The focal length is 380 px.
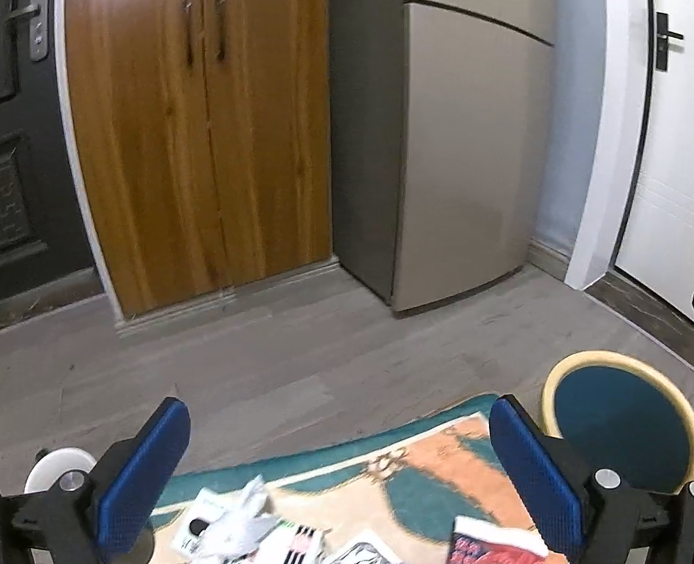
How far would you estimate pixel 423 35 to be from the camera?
60.8cm

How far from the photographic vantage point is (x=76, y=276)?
110.2cm

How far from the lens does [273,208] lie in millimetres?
888

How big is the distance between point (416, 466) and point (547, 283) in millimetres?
984

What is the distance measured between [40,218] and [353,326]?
3.700ft

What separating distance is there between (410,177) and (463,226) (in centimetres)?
22.5

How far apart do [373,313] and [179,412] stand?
2.901 feet

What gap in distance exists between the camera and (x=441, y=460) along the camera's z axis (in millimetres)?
351

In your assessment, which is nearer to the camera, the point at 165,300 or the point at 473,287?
the point at 165,300

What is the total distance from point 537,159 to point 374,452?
0.97m

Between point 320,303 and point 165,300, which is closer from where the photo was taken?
point 165,300

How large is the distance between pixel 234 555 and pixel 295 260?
2.672 ft

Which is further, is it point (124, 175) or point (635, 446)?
point (124, 175)

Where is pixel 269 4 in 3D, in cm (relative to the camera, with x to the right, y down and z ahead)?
(-16.2, -60.5, 63.8)

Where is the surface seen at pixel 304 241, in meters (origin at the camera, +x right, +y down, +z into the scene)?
(-0.112, -0.108, 0.982)

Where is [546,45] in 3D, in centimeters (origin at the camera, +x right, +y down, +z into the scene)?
(55.3, -66.3, 77.8)

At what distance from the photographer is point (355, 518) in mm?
301

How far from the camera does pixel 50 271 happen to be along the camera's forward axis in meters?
1.05

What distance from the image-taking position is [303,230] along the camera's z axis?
0.97 m

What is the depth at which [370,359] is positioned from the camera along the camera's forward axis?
823 millimetres

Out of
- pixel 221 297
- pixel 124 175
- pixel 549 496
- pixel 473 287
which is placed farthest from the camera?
pixel 473 287

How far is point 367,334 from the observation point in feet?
2.95

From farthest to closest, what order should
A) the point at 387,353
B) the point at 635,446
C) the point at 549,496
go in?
the point at 387,353 > the point at 635,446 > the point at 549,496
